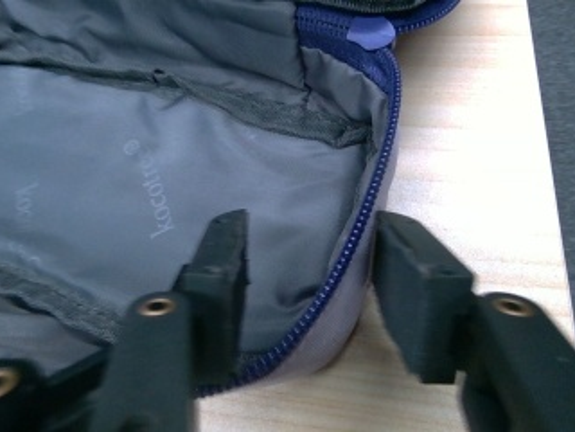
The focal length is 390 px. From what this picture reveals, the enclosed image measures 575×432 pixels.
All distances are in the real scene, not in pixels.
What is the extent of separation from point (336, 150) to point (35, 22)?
15.8 cm

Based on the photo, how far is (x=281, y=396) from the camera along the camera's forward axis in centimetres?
11.6

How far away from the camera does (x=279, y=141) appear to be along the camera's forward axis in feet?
0.448

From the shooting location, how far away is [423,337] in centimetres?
7.0

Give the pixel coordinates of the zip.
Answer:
(376,180)

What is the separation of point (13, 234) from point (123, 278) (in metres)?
0.053

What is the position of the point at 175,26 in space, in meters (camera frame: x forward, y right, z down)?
(0.146, -0.043, -0.072)

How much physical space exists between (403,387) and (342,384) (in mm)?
17

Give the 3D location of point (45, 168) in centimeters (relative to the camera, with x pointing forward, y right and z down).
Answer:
(15.5, -9.8, -1.9)

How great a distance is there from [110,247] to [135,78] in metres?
0.081

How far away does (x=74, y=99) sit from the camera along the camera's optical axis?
16.9cm

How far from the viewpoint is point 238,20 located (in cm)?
13.8

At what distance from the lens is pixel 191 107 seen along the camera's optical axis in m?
0.156

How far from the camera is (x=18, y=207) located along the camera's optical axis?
14.5 centimetres

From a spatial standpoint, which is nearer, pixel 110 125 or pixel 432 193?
pixel 432 193

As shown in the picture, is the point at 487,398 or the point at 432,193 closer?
the point at 487,398

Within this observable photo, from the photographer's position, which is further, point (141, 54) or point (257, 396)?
point (141, 54)

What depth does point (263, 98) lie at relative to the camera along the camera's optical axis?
14.4 cm
